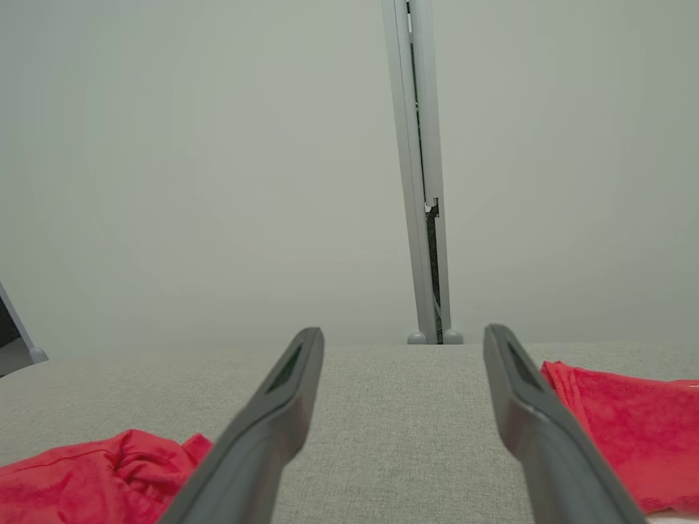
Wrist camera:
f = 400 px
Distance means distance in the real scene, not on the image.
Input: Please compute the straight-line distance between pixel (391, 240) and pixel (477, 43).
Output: Roughly 13.4 inches in a straight line.
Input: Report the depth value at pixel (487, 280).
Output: Maybe 28.8 inches.
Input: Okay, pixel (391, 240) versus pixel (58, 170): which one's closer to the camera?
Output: Pixel (391, 240), I think.
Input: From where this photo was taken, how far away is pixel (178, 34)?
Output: It's roughly 28.6 inches from the lens.
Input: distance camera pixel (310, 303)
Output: About 32.7 inches from the camera.
